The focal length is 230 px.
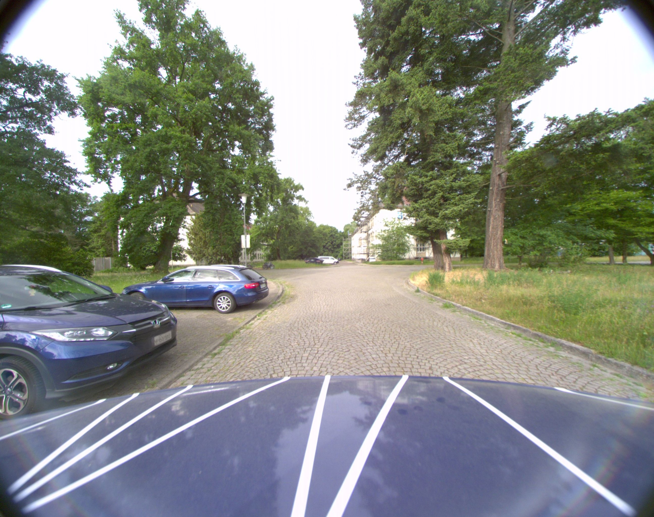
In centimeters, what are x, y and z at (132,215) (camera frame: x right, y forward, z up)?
(-1779, 2088, 408)

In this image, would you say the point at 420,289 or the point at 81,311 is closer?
the point at 81,311

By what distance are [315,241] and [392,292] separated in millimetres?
64916

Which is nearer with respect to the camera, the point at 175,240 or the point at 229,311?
the point at 229,311

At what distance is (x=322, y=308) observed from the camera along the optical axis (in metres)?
7.87

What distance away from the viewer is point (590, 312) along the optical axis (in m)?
4.94

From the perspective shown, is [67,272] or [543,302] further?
[67,272]

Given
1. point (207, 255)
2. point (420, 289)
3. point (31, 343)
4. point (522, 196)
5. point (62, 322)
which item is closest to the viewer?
point (31, 343)

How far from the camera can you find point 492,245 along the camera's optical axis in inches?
538

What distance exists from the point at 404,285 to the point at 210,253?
3618cm

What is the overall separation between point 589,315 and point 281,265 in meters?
35.5

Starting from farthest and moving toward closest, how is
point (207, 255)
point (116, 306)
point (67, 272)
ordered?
point (207, 255) > point (67, 272) > point (116, 306)

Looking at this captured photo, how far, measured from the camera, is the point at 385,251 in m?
49.0

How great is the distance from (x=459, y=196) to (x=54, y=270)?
3145cm

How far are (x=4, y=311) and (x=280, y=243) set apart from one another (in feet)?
173

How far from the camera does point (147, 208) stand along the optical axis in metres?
19.1

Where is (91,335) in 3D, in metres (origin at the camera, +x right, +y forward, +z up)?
(-2.71, 2.63, -0.85)

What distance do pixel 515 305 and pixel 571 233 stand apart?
10.6 meters

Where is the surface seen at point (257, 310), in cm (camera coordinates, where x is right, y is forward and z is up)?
(-247, 802, -173)

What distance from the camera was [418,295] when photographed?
10186 millimetres

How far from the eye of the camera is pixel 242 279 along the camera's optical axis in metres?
7.06

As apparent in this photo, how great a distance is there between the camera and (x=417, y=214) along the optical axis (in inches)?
555

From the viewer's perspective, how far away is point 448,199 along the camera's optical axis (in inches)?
525
